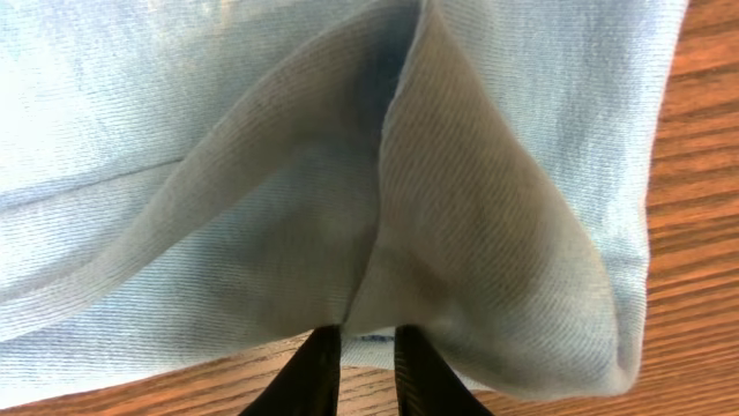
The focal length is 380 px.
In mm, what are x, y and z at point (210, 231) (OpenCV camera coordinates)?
(-36, 6, 88)

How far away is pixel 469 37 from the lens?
0.262 ft

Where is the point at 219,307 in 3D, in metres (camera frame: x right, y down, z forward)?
(-0.036, 0.025, 0.091)

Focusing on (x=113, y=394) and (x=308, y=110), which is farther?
(x=113, y=394)

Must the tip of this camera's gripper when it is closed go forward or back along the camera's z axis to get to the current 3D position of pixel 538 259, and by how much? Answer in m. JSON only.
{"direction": "back", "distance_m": 0.018}

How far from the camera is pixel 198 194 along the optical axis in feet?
0.269

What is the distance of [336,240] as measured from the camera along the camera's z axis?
8.9cm

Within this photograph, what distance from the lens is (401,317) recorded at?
91 mm

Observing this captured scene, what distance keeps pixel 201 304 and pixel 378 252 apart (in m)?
0.045

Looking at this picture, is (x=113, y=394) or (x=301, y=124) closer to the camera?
(x=301, y=124)

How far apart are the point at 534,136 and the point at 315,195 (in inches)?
2.08

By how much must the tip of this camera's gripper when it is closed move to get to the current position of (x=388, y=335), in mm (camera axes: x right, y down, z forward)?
(6, -2, 0)

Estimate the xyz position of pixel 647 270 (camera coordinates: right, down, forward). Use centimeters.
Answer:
(7.6, 1.7, 10.0)

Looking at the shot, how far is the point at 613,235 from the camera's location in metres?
0.095

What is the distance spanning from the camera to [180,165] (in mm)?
80

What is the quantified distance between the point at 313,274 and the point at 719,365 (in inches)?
5.14

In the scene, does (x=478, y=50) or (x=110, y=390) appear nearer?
(x=478, y=50)

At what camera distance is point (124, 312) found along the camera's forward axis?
0.090 metres

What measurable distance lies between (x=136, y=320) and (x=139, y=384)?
26 mm

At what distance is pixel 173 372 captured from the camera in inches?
4.02

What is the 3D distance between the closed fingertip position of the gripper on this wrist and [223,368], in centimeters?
4.1

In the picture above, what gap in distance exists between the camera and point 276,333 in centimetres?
9.4

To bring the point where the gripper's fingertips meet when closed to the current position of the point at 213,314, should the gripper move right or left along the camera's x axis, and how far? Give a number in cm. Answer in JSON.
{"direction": "left", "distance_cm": 3.7}
